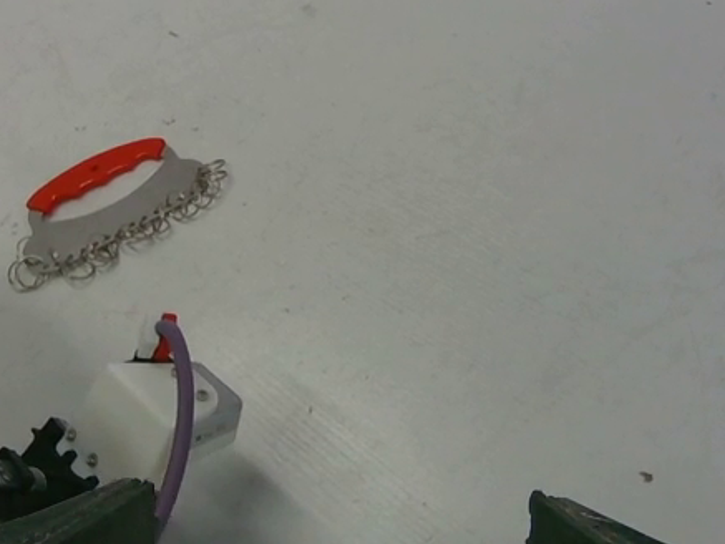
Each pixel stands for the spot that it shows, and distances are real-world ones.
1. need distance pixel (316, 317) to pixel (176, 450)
0.162 metres
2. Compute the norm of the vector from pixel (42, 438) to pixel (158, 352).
0.063 metres
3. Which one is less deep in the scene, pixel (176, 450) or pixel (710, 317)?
pixel (176, 450)
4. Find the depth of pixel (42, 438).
0.289 metres
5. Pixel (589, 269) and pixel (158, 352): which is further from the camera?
pixel (589, 269)
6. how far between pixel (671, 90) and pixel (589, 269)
0.158 metres
